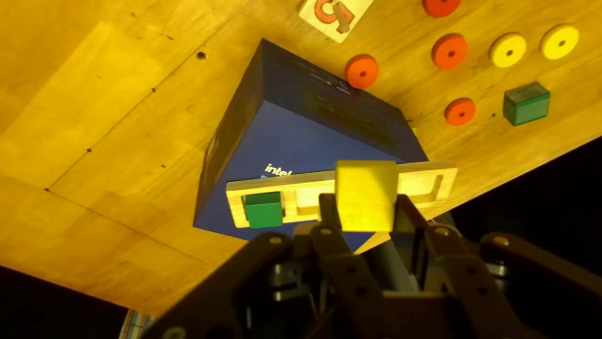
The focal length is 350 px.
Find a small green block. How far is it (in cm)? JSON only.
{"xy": [265, 210], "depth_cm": 31.4}
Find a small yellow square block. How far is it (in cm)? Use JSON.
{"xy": [367, 195], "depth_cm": 16.1}
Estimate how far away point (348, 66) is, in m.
0.380
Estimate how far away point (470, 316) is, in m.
0.078
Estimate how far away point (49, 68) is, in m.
0.355
